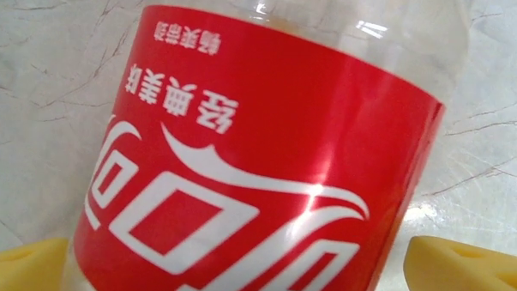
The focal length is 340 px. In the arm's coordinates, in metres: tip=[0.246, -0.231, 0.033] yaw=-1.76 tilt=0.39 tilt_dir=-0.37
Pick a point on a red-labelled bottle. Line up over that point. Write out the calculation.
Red-labelled bottle: at (260, 171)
Spot straight below the gripper: (236, 235)
Error right in the image ≈ 0.002 m
Error up in the image ≈ 0.029 m
Image right, in the arm's axes = (cos(yaw), sin(yaw)) = (cos(-1.76), sin(-1.76)) = (-0.188, -0.982)
Image up, in the arm's axes = (-sin(yaw), cos(yaw)) = (0.982, -0.188)
Move = error right × image right + error up × image up = 0.002 × (-0.188, -0.982) + 0.029 × (0.982, -0.188) = (0.028, -0.007) m
Goal = tip + move = (0.246, -0.231) + (0.028, -0.007) = (0.274, -0.238) m
Length of the move = √(0.028² + (-0.007)²) = 0.029 m
Lined up to begin with (within 0.02 m)? 0.029 ≥ 0.02, so no
